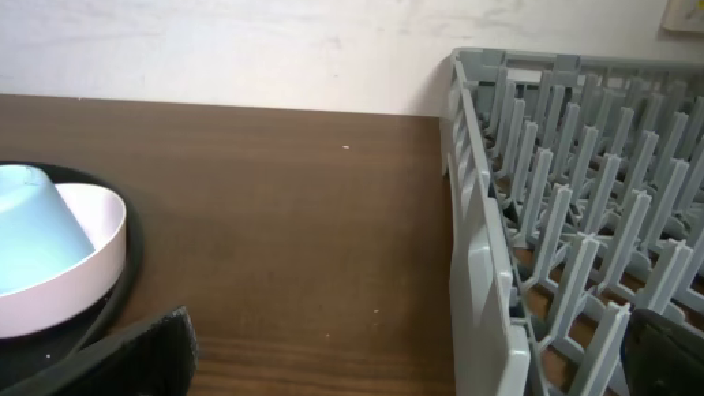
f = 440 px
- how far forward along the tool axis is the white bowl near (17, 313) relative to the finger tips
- 127 mm
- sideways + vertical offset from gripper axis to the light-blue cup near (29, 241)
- Left 226 mm; down 80 mm
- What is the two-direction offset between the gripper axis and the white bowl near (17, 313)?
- Left 229 mm; down 116 mm
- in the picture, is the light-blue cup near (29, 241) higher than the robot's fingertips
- Yes
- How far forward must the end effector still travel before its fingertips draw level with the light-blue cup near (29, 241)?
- 149 mm
